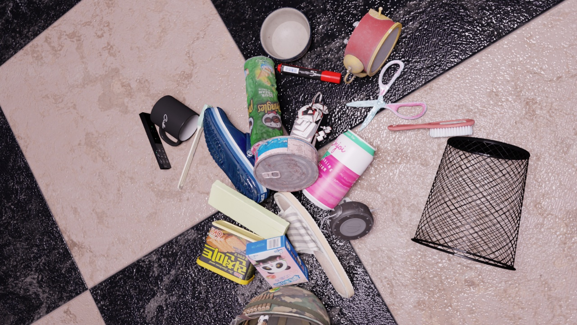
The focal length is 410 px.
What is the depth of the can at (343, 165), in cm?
88.1
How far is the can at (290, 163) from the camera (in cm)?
83.2
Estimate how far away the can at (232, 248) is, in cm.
95.0
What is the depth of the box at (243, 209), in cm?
91.0
